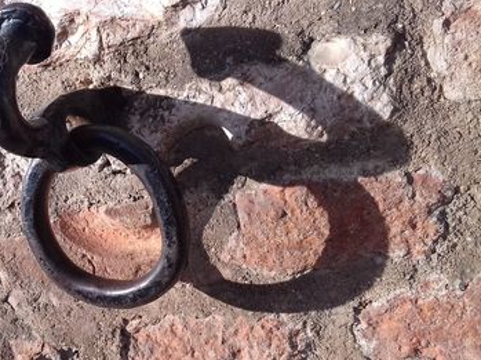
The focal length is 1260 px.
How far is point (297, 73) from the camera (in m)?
0.737
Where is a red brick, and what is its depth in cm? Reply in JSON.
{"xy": [334, 222], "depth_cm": 75.0}
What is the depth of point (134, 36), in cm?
78.0
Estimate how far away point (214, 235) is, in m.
0.786
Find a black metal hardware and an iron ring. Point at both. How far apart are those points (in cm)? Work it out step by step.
Black metal hardware: at (72, 152), depth ≈ 72.9 cm
Iron ring: at (161, 211), depth ≈ 72.4 cm
Offset in the image plane ≈ 6.2 cm
Depth offset = 72.9 - 72.4 = 0.5 cm
Distance = sqrt(offset in the image plane^2 + depth offset^2) = sqrt(6.2^2 + 0.5^2) = 6.2 cm
